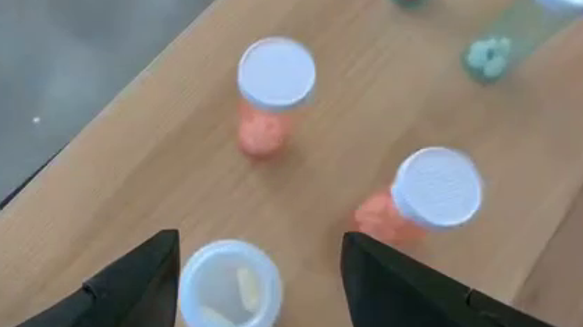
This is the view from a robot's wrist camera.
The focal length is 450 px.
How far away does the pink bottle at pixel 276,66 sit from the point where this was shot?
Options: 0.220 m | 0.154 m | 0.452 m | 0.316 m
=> 0.154 m
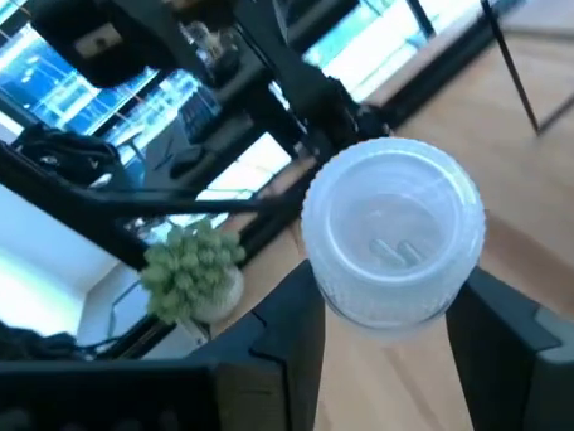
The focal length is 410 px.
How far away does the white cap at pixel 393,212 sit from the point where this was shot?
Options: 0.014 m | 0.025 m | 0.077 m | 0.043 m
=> 0.077 m
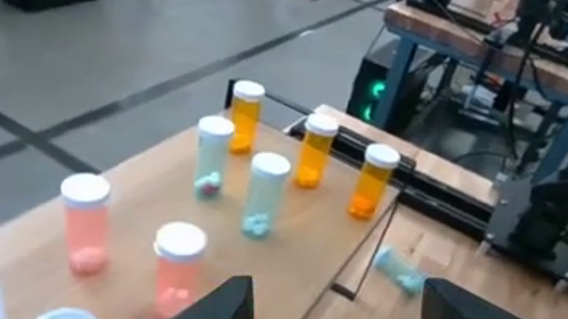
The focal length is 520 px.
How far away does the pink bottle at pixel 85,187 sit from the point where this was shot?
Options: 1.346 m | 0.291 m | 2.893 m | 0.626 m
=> 0.291 m
